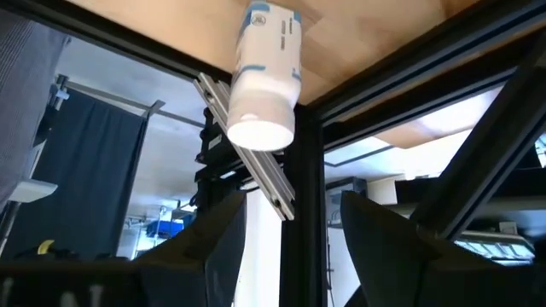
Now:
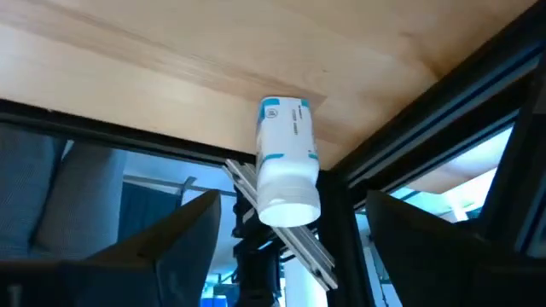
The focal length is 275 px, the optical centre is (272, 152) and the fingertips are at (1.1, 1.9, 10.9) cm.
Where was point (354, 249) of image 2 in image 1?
[316, 189]
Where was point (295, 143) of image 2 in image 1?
[279, 59]
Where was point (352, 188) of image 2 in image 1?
[326, 127]
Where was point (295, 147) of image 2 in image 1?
[278, 62]
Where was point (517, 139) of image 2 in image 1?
[504, 99]
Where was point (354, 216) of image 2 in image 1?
[323, 156]
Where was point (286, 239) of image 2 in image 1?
[250, 165]
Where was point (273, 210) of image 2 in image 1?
[244, 126]
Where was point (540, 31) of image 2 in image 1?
out of view
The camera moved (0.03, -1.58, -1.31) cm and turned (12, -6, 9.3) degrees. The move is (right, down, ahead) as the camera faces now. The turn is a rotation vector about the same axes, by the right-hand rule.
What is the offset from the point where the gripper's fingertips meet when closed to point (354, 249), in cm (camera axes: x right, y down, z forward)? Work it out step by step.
Match in image 1: (316, 189)
Lens distortion: small
Corrected for the turn = (316, 189) rotated by (-12, 6, -9.3) degrees = (360, 241)
Disparity in y = 241 - 249 = -8 px, too small to triangulate
Depth ≈ 23.8 cm
Right of the camera = (x - centre x) * depth / focal length = (354 - 272) * 23.8 / 275 = 7.1 cm
Down from the camera = (y - centre y) * depth / focal length = (249 - 152) * 23.8 / 275 = 8.4 cm
From the fingertips = (right, down, depth) - fingertips = (7.1, 8.4, 23.8) - (1.1, 1.9, 10.9) = (6.0, 6.5, 12.9) cm
Between the fingers? no
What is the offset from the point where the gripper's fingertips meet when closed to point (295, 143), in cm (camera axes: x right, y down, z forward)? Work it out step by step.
Match in image 1: (279, 59)
Lens distortion: small
Corrected for the turn = (279, 59) rotated by (-12, 6, -9.3) degrees = (297, 117)
Disparity in y = 117 - 143 = -26 px
Pixels from centre = 117 - 152 = -35 px
Depth = (focal length * move down - pixels from centre * move ahead) / disparity = (275 * (-1.58) - (-35) * (-1.31)) / (-26) = (-434.5 - 45.85) / (-26) = -480.35 / (-26) = 18.5 cm
Right of the camera = (x - centre x) * depth / focal length = (295 - 272) * 18.5 / 275 = 1.5 cm
Down from the camera = (y - centre y) * depth / focal length = (143 - 152) * 18.5 / 275 = -0.6 cm
From the fingertips = (right, down, depth) - fingertips = (1.5, -0.6, 18.5) - (1.1, 1.9, 10.9) = (0.4, -2.5, 7.6) cm
Between the fingers? no
